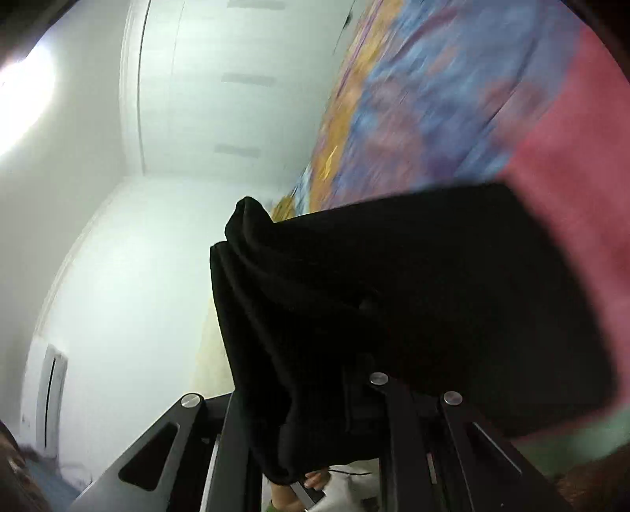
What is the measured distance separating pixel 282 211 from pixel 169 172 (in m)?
1.729

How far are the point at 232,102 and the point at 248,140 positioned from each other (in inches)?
17.80

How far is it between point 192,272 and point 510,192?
6.155 feet

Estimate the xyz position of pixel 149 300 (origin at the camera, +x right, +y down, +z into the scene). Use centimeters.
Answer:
(-121.6, 21.8, 142.5)

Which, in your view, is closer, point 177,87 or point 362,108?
point 362,108

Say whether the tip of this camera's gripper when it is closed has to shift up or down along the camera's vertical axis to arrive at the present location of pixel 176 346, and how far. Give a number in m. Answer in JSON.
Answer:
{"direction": "down", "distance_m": 0.455}

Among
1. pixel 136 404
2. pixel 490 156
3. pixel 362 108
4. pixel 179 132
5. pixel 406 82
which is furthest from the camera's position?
pixel 179 132

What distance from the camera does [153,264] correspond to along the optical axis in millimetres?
1601

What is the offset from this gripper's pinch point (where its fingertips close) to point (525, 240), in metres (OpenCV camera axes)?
(0.177, -0.062, 0.021)

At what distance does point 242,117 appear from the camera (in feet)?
6.211

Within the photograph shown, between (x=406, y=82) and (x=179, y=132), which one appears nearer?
(x=406, y=82)

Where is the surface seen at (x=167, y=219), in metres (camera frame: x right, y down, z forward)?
(-1.412, -0.474, 1.913)

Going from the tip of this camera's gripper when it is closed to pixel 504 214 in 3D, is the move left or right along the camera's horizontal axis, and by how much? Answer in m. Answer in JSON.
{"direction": "right", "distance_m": 0.171}

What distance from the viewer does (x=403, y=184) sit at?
40.1cm

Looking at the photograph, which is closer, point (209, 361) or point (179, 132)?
point (209, 361)

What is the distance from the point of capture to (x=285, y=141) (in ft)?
7.047

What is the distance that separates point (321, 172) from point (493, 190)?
1098 millimetres

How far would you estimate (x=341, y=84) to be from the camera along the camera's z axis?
3.331 ft

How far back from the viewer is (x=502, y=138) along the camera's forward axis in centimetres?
17.8

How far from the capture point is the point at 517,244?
6.17 inches

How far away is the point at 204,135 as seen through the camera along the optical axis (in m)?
1.986

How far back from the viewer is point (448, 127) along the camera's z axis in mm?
271

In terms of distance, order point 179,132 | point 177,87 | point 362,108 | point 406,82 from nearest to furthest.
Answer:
1. point 406,82
2. point 362,108
3. point 177,87
4. point 179,132

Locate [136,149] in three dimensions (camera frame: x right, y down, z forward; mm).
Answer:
(-2064, -1367, 1913)

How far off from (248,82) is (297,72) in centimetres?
45.1

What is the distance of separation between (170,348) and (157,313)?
28.0cm

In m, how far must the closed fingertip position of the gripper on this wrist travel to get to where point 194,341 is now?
1.534
